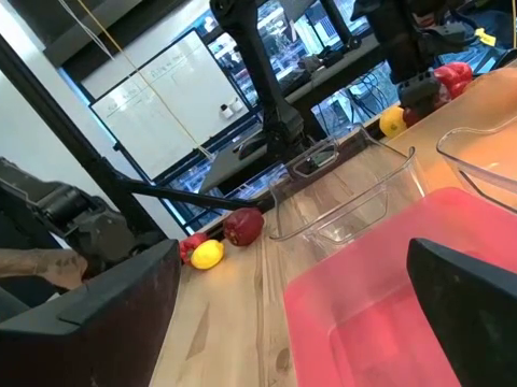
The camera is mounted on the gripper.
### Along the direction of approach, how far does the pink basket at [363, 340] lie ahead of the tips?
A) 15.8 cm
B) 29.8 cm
A

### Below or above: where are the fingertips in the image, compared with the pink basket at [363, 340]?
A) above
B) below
A

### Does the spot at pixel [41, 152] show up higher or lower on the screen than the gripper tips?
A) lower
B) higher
B

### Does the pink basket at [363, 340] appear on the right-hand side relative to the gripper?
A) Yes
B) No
A

